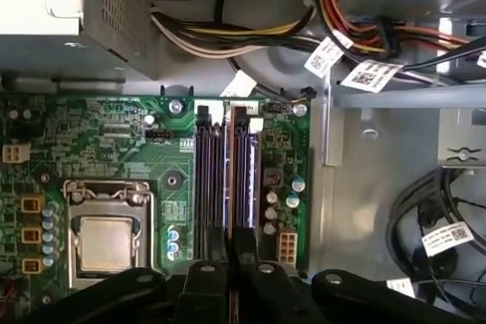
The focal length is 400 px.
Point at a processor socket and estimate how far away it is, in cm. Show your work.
Location: (111, 212)
Opposite edges: (68, 234), (151, 229)
Apparent size = √((151 − 68)² + (234 − 229)²) = 83 px
Actual size ≈ 4.9 cm
Depth = focal length × actual size / apparent size = 400 × 4.9 / 83 = 23.6 cm
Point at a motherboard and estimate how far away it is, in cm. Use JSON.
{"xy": [26, 199], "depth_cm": 22.6}
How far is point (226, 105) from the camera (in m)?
0.218
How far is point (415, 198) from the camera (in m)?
0.239
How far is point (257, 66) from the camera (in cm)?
23.8
